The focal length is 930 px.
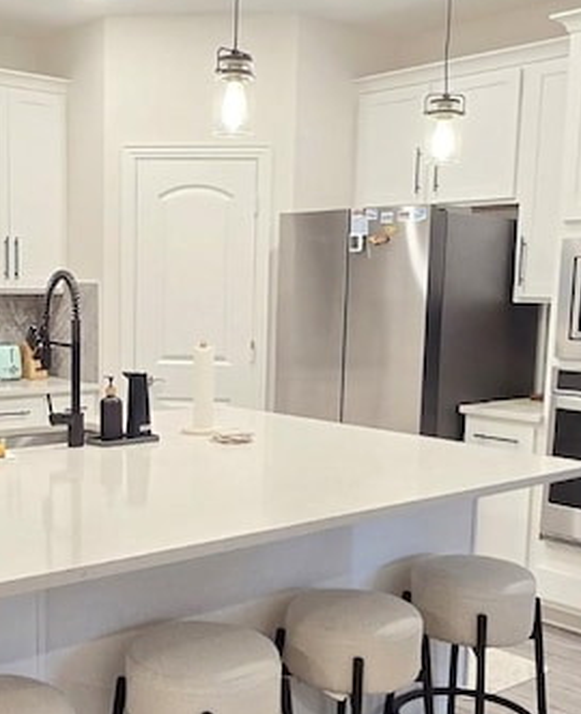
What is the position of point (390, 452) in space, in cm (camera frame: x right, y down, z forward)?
(28, 27, 271)

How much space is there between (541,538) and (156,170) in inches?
101

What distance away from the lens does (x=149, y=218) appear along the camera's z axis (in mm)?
4803

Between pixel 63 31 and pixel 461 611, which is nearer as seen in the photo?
pixel 461 611

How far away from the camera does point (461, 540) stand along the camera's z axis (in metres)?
3.01

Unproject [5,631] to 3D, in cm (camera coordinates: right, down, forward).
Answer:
(-60, 58, 190)

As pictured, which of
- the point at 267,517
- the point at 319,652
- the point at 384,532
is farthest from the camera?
the point at 384,532

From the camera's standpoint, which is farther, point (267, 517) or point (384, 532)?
point (384, 532)

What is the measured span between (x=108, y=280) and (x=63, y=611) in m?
3.02

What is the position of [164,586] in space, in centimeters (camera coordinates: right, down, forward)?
(-30, 55, 220)

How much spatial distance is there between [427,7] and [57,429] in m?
2.98

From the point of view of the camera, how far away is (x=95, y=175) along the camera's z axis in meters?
4.80

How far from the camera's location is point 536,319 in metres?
4.60

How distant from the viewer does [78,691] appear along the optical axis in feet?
6.74

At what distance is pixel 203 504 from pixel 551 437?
92.8 inches

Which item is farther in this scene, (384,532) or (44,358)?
(44,358)

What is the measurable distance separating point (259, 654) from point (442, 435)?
2.33m

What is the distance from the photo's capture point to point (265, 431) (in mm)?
3036

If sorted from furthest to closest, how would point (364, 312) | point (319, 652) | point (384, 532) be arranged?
point (364, 312), point (384, 532), point (319, 652)

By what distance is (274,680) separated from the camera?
1972mm

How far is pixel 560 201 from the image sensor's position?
401 cm

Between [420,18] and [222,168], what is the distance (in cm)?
127

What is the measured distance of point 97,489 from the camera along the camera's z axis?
2139mm
